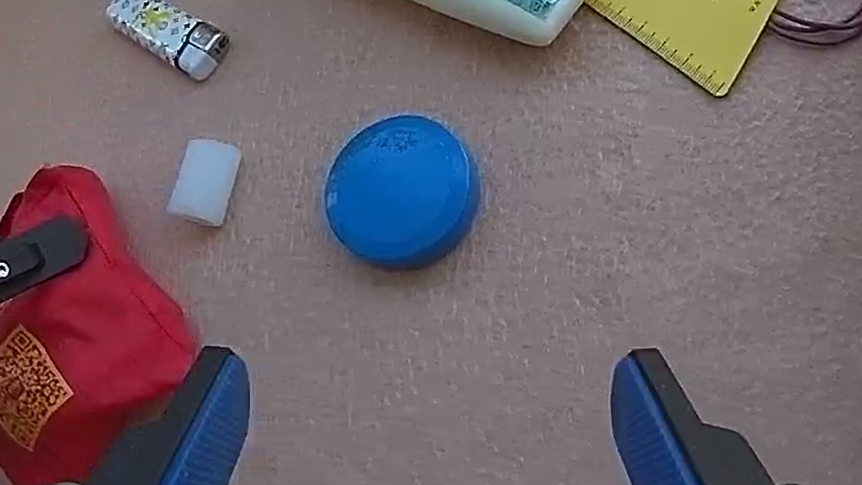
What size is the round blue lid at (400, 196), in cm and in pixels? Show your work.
Physical size ≈ 4.9 cm
Opposite edges: (369, 260), (438, 121)
Size in the image = √((438 − 369)² + (260 − 121)²) = 155 px
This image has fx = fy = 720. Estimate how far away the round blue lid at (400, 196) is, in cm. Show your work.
Depth = focal length × physical size ÷ size in the image = 720 × 4.9 ÷ 155 = 22.8 cm
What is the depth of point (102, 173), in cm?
29.0
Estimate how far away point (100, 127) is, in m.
0.302
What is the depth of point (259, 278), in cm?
24.3
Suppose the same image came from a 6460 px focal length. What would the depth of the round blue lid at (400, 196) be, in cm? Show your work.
Depth = focal length × physical size ÷ size in the image = 6460 × 4.9 ÷ 155 = 204.2 cm
